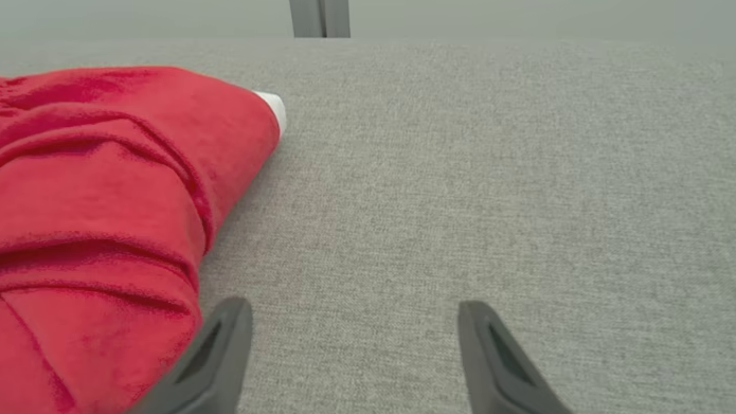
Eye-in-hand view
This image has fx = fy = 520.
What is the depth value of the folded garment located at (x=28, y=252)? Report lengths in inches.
6.1 in
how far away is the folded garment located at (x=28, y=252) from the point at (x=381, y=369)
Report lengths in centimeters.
11.6 cm
